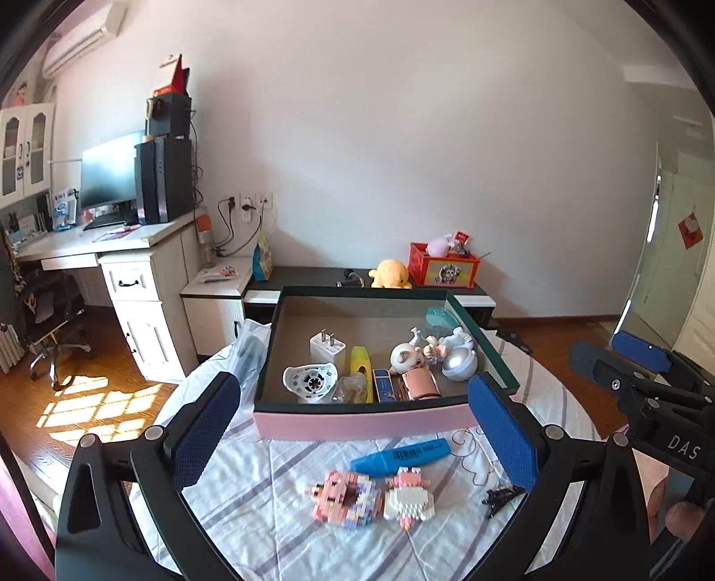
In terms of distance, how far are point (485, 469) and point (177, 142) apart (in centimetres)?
138.4

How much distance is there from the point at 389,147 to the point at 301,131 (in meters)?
0.430

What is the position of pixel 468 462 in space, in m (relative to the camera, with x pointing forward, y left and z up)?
(0.225, -0.119, -0.172)

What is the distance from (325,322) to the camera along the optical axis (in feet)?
1.420

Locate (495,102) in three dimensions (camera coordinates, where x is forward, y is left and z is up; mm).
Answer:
(1102, -804, 1074)

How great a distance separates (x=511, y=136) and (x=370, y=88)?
0.846 metres

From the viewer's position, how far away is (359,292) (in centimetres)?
43.5

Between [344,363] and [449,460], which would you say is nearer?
[449,460]

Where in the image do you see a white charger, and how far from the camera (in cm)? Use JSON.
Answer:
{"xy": [327, 347], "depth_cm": 30.5}

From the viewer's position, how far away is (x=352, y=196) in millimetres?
1294

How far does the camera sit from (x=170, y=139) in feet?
2.686

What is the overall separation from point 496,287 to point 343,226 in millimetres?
1062

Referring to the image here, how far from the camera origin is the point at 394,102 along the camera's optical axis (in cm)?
109.8

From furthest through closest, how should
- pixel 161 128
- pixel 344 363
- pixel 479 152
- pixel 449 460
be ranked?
pixel 479 152 → pixel 161 128 → pixel 344 363 → pixel 449 460

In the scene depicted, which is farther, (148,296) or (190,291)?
(190,291)

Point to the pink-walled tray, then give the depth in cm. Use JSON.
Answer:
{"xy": [358, 423], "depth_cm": 23.7}

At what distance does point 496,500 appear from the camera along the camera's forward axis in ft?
0.575

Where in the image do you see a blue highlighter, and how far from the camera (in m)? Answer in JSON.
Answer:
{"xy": [400, 456], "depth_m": 0.223}

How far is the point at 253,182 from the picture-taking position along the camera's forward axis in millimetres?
1208

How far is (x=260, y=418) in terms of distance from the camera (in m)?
0.226
